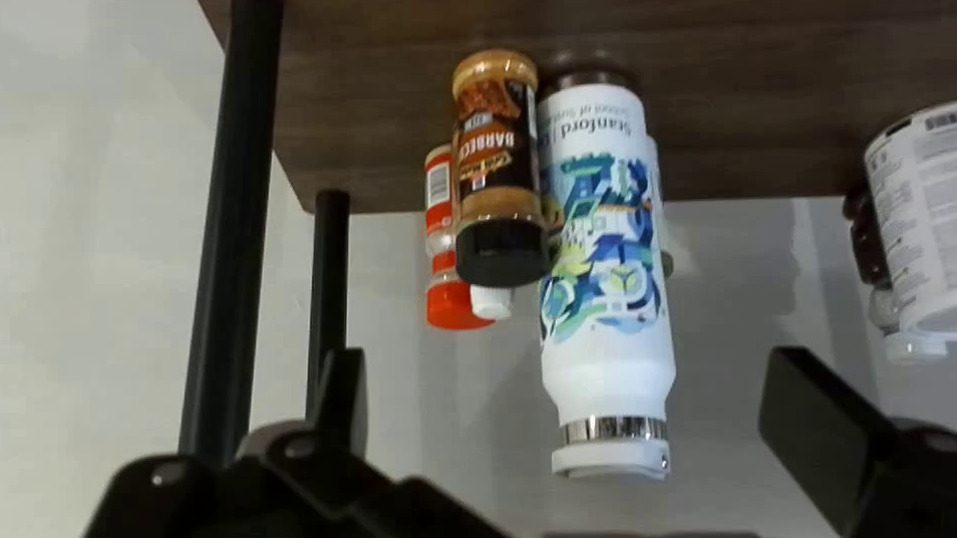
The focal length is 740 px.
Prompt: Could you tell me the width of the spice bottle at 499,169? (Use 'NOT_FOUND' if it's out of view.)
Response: 48 mm

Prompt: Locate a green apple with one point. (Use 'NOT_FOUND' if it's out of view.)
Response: NOT_FOUND

